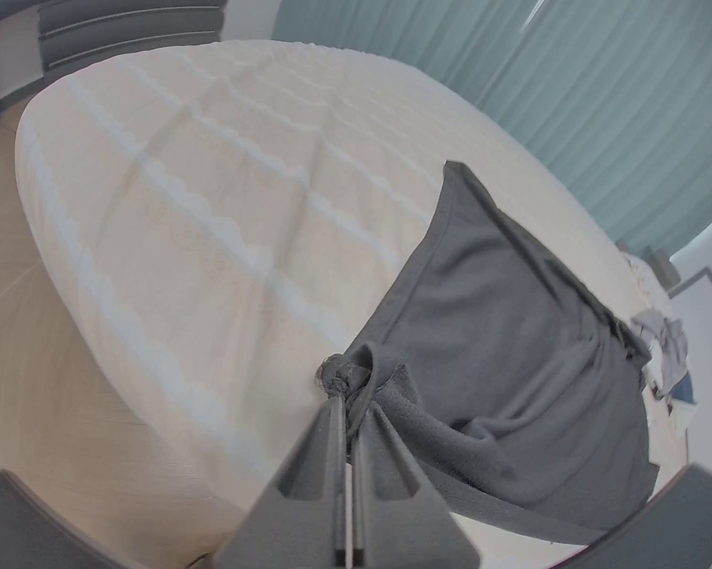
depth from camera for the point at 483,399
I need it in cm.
roughly 15.5 cm
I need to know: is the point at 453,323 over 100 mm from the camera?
yes
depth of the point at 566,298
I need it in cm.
roughly 27.4 cm
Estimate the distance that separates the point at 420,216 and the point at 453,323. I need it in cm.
roughly 11.1 cm
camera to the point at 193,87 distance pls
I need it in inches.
roughly 7.9 in
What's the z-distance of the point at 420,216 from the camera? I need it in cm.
roughly 23.0 cm
